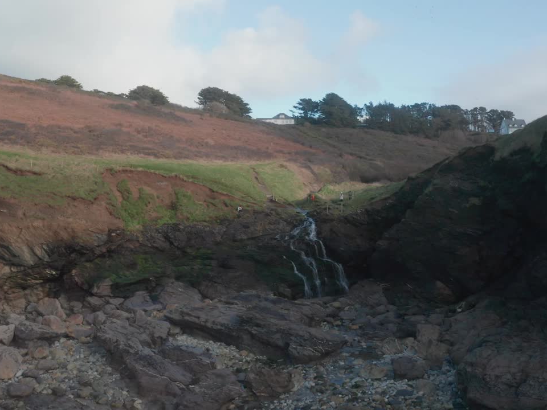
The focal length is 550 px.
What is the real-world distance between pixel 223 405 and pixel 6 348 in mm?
5673

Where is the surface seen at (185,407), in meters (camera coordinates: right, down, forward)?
(-1.78, 4.10, 11.08)

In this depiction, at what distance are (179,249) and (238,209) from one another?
361 cm

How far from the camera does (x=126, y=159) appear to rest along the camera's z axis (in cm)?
2606

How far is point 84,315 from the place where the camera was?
16.6m

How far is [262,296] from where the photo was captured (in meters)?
17.1

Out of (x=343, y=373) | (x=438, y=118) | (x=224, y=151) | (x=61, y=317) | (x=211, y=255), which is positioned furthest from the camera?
(x=438, y=118)

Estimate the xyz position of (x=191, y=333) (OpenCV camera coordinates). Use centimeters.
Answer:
(-223, 351, 1495)

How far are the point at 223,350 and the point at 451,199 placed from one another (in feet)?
27.8

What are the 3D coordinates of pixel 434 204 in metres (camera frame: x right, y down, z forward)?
(5.13, -0.03, 17.40)

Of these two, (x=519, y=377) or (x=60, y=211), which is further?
(x=60, y=211)

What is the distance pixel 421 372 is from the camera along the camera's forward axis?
12228 millimetres

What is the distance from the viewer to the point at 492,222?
53.6ft

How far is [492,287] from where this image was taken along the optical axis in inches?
619

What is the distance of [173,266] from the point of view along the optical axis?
1908 cm

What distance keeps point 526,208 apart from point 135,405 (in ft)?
36.8

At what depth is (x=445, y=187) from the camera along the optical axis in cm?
1731

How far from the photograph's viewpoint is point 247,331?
14183 mm

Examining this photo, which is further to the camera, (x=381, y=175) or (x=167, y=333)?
(x=381, y=175)

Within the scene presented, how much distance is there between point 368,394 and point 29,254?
11124 millimetres

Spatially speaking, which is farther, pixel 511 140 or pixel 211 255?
pixel 211 255

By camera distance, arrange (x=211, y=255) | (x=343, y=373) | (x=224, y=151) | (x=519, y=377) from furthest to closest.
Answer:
(x=224, y=151), (x=211, y=255), (x=343, y=373), (x=519, y=377)

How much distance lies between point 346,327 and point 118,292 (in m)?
7.64
